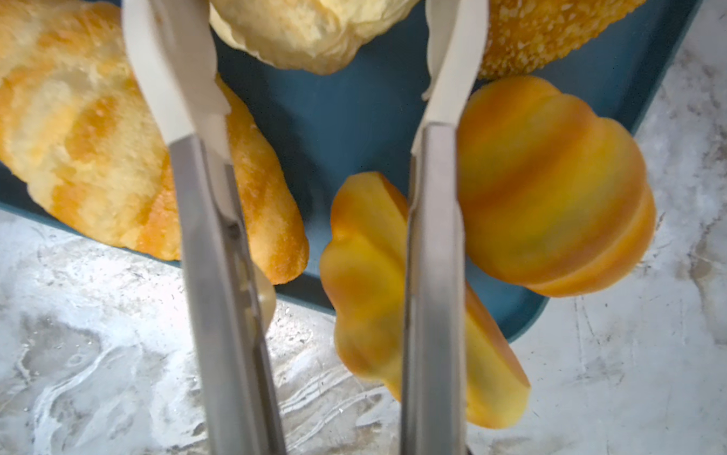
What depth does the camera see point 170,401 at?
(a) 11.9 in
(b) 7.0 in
(b)
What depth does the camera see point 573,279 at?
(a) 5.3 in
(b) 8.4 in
(a)
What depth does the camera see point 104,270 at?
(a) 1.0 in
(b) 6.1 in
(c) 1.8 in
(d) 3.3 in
(b)
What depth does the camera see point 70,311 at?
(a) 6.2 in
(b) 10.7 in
(a)
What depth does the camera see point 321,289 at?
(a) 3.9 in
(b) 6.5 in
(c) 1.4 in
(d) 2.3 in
(b)
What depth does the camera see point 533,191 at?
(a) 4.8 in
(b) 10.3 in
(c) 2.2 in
(a)
